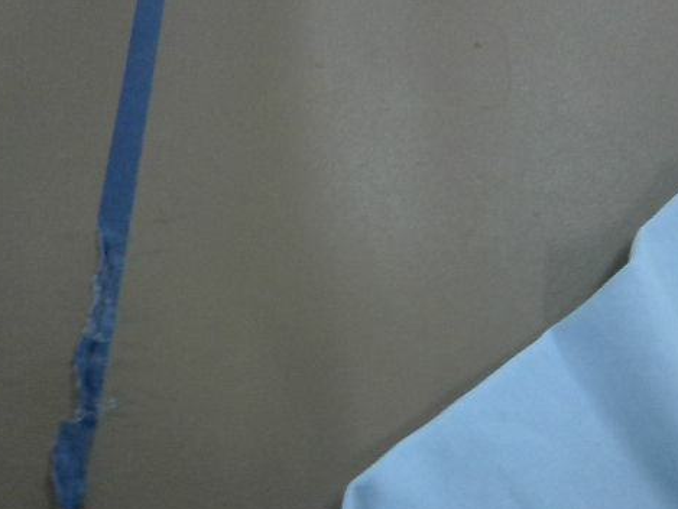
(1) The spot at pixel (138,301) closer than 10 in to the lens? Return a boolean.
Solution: True
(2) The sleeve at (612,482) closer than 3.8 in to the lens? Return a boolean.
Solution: False
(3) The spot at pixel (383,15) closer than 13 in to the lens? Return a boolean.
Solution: True
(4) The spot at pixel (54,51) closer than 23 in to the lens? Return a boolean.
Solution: True
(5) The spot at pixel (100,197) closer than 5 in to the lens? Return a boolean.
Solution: False
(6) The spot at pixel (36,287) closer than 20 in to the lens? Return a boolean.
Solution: True
